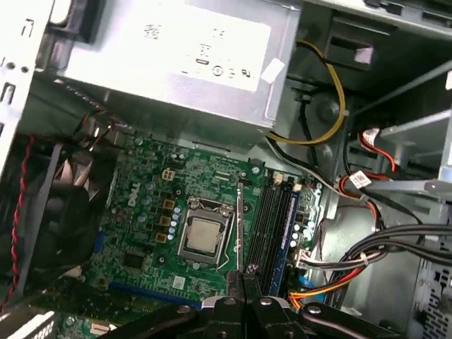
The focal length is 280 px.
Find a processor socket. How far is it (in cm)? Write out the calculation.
Location: (209, 219)
Edges: (200, 262), (212, 201)
Span in pixels = √((212 − 200)² + (262 − 201)²) = 62 px
Physical span ≈ 6.6 cm
Distance from the camera = focal length × physical span / span in pixels = 280 × 6.6 / 62 = 29.8 cm
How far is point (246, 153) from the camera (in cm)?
32.0
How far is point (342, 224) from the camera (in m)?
0.327
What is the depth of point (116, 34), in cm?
16.8
